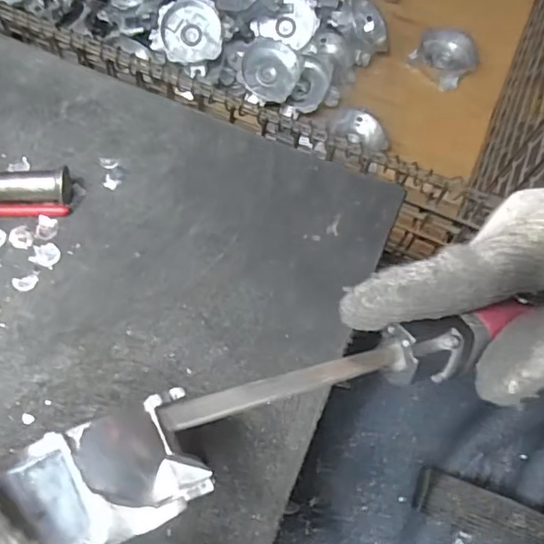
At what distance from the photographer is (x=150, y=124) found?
404 mm

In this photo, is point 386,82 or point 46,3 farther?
point 386,82

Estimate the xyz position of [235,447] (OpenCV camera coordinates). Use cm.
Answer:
(-2.1, 9.9, 32.3)

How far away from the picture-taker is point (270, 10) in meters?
1.139

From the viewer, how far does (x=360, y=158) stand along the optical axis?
746 millimetres

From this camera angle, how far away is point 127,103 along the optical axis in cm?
40.6

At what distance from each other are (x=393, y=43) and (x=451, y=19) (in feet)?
0.978

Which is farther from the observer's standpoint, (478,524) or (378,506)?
(378,506)

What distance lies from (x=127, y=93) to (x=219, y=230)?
0.135 metres

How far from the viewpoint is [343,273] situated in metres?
0.367

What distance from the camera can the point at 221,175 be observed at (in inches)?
15.32

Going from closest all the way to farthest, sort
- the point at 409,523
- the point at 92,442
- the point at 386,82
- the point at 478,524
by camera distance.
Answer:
the point at 92,442 < the point at 478,524 < the point at 409,523 < the point at 386,82

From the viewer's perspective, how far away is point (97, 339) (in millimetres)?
343

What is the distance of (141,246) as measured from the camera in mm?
368

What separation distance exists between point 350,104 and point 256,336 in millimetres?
957

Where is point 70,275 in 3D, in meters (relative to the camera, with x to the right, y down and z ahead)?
(-0.131, 0.002, 0.358)

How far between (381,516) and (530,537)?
0.293ft

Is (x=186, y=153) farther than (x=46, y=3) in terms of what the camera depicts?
No

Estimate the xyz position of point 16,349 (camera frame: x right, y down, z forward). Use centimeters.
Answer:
(-15.6, 4.7, 33.7)

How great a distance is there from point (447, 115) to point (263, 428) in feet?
3.674

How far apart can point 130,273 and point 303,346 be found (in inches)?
4.74

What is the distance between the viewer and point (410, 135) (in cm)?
124.8

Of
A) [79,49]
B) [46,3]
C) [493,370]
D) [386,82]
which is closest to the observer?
[493,370]
